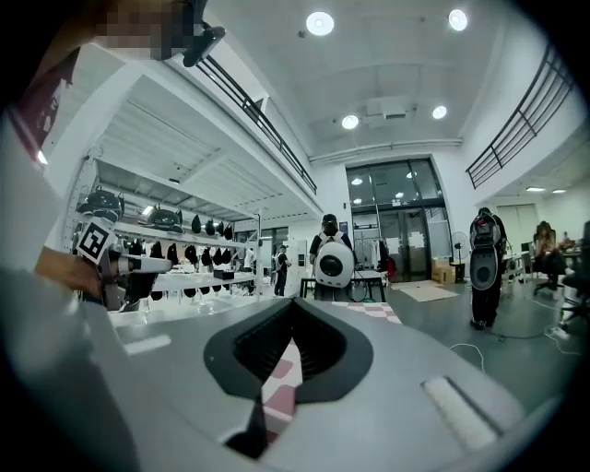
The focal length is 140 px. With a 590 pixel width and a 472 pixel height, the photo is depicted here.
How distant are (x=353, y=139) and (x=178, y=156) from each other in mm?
5510

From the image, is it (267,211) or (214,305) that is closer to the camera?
(214,305)

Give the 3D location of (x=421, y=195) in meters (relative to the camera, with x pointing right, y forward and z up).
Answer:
(4.574, 3.952, 1.286)

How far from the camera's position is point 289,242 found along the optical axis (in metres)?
5.019

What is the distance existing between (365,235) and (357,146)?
3.417m

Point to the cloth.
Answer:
(279, 383)

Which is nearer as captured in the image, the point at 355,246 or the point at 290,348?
the point at 290,348

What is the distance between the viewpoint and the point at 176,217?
3.510ft

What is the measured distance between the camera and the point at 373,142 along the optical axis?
440.9cm

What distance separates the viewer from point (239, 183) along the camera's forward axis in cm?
302.1

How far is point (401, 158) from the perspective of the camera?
13.959ft

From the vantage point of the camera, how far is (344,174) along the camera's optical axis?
5034mm

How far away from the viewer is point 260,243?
1957 millimetres

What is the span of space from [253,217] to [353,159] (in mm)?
4879

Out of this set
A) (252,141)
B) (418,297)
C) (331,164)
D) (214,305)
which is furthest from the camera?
(331,164)

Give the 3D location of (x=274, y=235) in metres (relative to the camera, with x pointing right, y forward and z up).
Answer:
(-0.943, 6.097, -0.185)

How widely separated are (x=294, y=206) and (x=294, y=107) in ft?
11.141

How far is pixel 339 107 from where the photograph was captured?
142.52 inches
